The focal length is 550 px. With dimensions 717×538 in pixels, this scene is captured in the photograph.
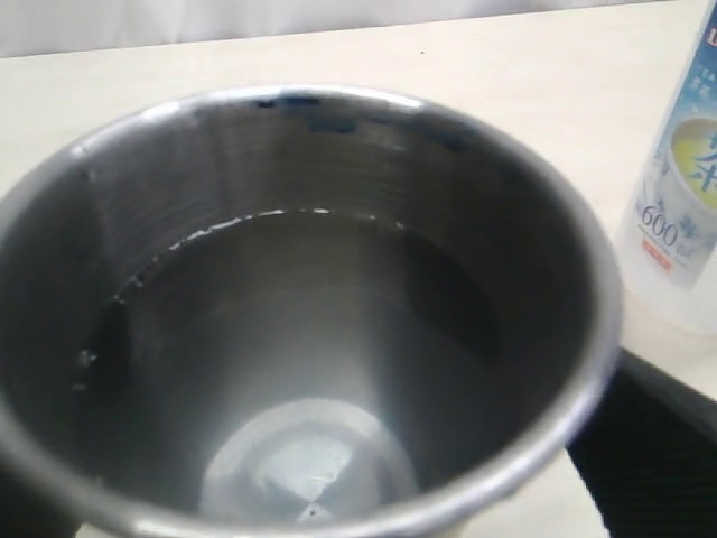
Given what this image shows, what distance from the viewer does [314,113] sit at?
4.30 inches

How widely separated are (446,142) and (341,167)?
24 millimetres

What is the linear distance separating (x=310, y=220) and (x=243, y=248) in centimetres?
1.6

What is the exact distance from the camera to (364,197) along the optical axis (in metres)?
0.122

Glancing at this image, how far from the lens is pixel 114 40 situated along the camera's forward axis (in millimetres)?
416

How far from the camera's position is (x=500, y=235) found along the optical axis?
104 mm

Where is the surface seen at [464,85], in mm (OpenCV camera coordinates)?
(75, -110, 385)

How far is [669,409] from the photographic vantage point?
74mm

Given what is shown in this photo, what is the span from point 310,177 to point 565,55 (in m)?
0.374

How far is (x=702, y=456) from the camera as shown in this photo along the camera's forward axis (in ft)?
0.227

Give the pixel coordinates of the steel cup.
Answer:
(314, 336)

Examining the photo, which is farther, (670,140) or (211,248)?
(670,140)

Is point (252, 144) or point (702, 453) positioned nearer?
point (702, 453)

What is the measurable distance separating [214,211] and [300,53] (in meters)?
0.334

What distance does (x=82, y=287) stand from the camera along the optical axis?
95mm

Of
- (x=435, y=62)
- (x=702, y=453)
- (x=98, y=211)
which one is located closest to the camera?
(x=702, y=453)

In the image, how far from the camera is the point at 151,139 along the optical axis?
100mm

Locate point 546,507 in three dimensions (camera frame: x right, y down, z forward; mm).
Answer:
(57, 79, 167)
